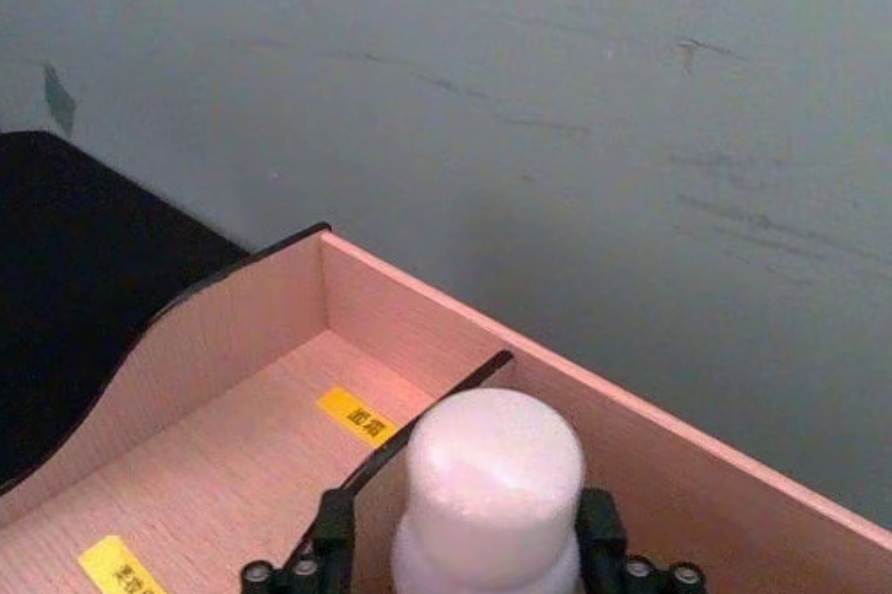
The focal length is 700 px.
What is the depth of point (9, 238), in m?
0.561
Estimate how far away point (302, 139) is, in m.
0.443
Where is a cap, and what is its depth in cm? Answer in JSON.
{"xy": [492, 481], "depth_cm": 13.2}
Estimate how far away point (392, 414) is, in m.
0.295
